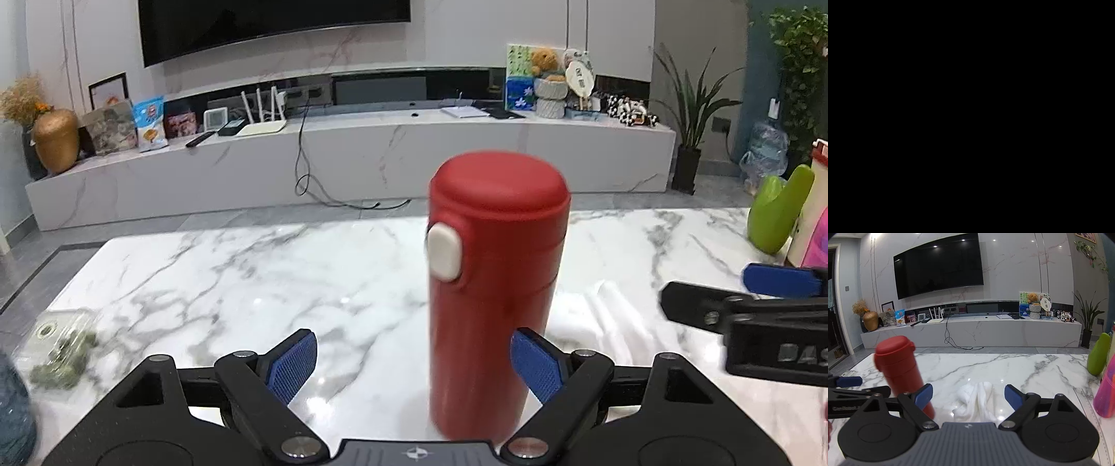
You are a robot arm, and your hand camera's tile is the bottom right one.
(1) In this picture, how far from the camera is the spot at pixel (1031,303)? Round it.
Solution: 138 centimeters.
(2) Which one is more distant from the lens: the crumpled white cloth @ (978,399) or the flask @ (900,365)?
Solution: The crumpled white cloth.
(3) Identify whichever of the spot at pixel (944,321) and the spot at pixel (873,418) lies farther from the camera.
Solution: The spot at pixel (944,321).
